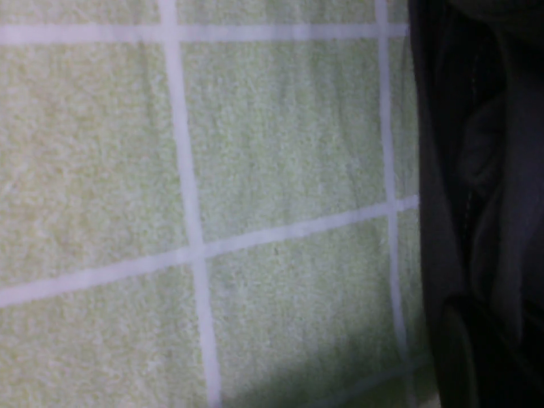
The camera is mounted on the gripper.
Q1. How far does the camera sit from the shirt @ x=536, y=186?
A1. Approximately 122 mm.

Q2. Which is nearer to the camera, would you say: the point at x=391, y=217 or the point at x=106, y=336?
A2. The point at x=106, y=336.

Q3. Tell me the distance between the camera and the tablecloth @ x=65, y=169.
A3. Approximately 83 mm.

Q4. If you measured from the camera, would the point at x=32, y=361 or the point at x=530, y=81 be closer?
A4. The point at x=32, y=361.

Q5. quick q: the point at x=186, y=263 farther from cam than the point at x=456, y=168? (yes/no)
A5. No.

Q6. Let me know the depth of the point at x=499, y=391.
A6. Approximately 83 mm.

